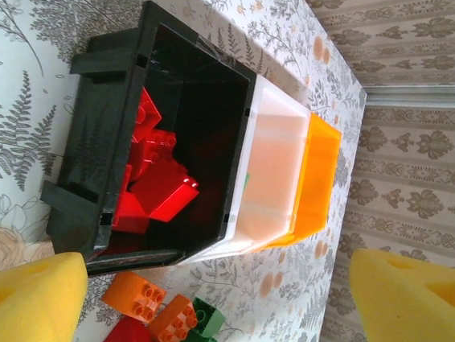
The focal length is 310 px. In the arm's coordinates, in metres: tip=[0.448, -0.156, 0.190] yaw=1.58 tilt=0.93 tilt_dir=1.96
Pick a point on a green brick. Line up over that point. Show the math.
Green brick: pixel (207, 316)
Going straight down, the gripper lands at: (9, 181)
Offset right in the picture ~ 0.168 m
Offset up in the picture ~ -0.187 m
Picture right, in the arm's axes = (cos(yaw), sin(yaw)) = (cos(1.58), sin(1.58)) = (-0.009, 1.000)
Picture up, in the arm's axes = (-sin(yaw), cos(yaw)) = (-1.000, -0.009)
Move = offset right * picture right + offset up * picture up = 0.168 * (-0.009, 1.000) + (-0.187) * (-1.000, -0.009) = (0.185, 0.170) m
New position = tip + move = (0.448, -0.156) + (0.185, 0.170) = (0.633, 0.014) m
Distance to move = sqrt(0.185**2 + 0.170**2) = 0.251 m
Lined up to begin with (within 0.02 m)? 0.251 >= 0.02, so no
